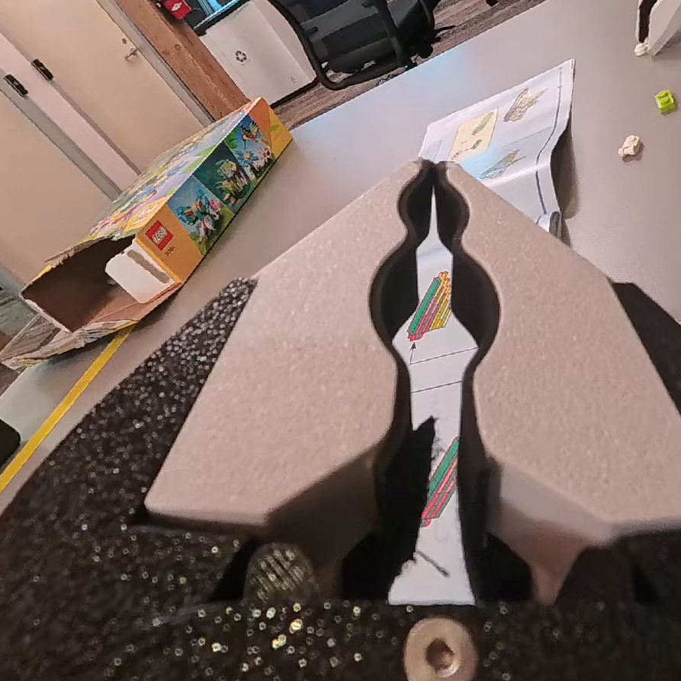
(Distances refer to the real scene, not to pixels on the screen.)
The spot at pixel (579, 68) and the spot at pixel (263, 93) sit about 4.66 m from each other.
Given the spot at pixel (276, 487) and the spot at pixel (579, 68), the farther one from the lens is the spot at pixel (579, 68).
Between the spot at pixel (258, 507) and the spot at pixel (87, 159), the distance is 4.89 m.
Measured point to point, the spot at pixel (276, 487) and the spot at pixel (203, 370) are 0.02 m apart.
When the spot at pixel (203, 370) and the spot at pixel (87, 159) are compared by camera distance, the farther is the spot at pixel (87, 159).
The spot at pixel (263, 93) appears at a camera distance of 4.64 m.
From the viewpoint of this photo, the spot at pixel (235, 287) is 0.10 m away.
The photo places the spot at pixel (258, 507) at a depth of 0.07 m.
